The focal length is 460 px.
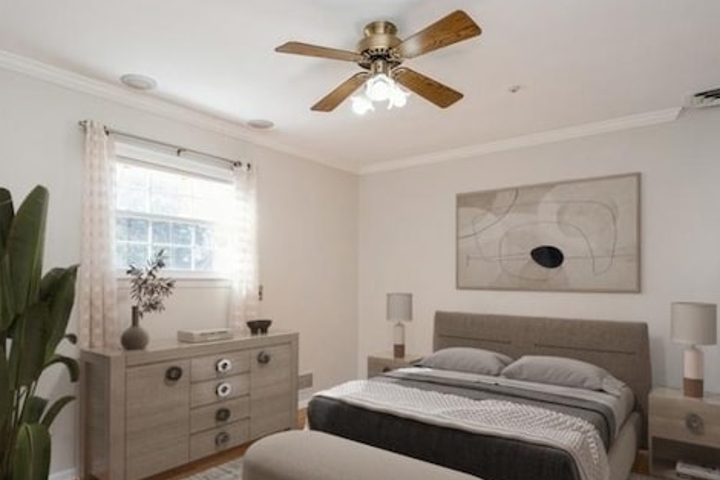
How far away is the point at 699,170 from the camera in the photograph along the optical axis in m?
3.58

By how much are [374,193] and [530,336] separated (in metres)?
2.31

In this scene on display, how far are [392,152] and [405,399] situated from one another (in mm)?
2788

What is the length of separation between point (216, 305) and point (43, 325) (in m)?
1.69

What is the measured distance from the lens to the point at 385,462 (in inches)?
77.1

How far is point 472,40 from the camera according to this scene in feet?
8.51

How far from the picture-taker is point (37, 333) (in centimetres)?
211

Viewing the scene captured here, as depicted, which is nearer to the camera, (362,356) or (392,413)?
(392,413)

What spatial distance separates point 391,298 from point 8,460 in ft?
10.4

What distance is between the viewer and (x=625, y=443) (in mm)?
2825

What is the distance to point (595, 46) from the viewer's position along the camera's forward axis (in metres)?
2.71

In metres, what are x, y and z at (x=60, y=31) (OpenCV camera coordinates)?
(-1.60, -1.11, 2.45)

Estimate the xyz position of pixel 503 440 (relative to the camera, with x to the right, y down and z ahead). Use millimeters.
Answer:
(691, 976, 2181)

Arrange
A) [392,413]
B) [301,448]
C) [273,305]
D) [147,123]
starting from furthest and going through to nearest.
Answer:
1. [273,305]
2. [147,123]
3. [392,413]
4. [301,448]

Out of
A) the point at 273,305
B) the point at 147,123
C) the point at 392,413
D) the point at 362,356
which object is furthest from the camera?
the point at 362,356

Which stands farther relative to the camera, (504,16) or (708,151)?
(708,151)

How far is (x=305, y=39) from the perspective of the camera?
8.35 ft

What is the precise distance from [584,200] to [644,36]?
1616 mm

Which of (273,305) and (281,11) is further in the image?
(273,305)

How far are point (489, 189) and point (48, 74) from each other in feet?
11.9

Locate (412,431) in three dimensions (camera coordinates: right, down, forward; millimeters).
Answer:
(282, 1036, 2406)

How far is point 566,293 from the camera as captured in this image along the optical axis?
13.2 feet

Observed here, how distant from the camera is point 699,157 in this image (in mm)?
3588
